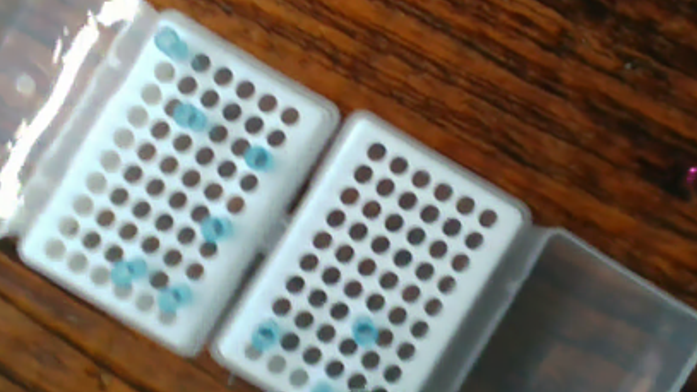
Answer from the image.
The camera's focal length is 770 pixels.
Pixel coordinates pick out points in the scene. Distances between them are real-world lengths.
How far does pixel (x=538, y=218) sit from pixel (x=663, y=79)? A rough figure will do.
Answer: 3 inches
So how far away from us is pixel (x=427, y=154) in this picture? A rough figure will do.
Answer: 13 inches
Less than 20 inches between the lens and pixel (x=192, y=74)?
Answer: yes
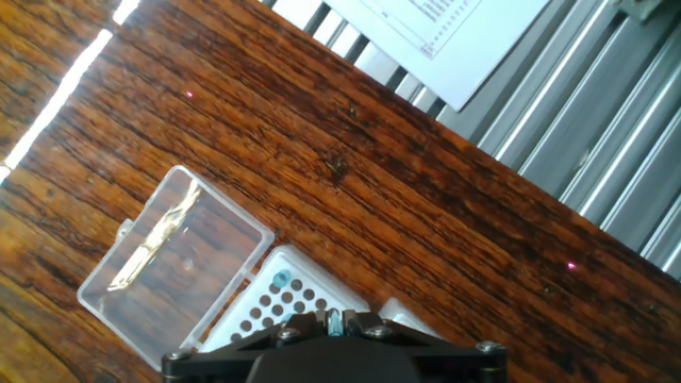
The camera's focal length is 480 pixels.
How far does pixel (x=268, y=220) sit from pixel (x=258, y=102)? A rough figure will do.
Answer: 4 inches
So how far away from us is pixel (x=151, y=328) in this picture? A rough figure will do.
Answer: 15 inches
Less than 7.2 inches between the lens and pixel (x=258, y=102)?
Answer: no
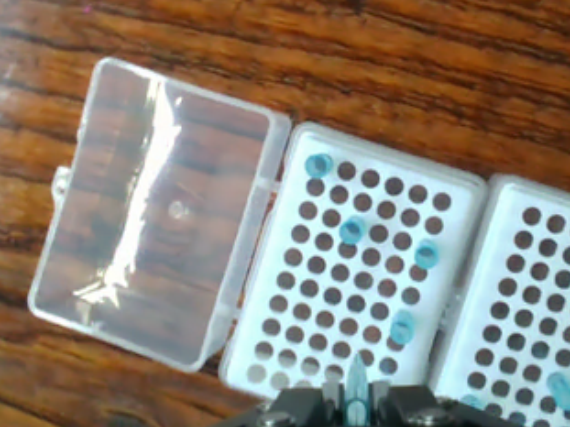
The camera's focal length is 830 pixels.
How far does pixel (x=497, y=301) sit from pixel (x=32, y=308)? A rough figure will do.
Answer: 8 inches
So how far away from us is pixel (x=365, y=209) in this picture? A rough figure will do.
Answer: 14 inches
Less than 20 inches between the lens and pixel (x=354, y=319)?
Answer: yes
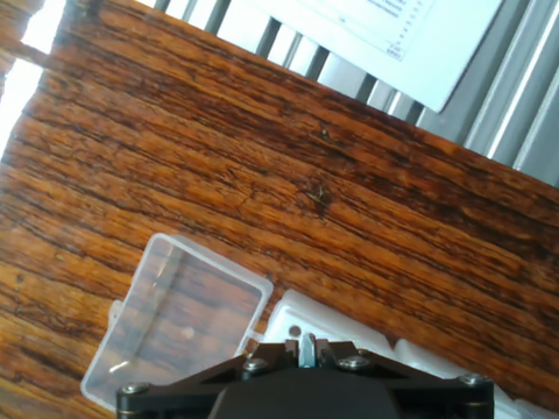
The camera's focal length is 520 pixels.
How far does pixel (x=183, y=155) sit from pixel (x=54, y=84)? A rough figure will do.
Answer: 4 inches
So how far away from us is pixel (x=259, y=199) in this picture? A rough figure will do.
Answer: 15 inches
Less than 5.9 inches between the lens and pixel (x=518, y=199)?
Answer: no
